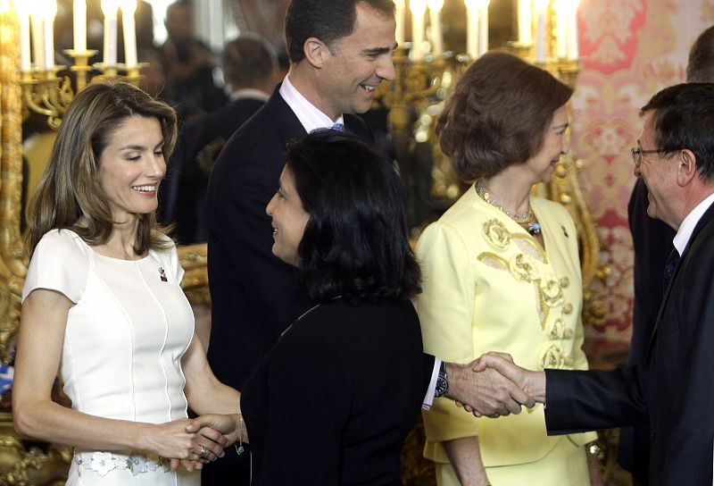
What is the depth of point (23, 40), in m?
7.445
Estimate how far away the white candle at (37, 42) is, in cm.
755.9
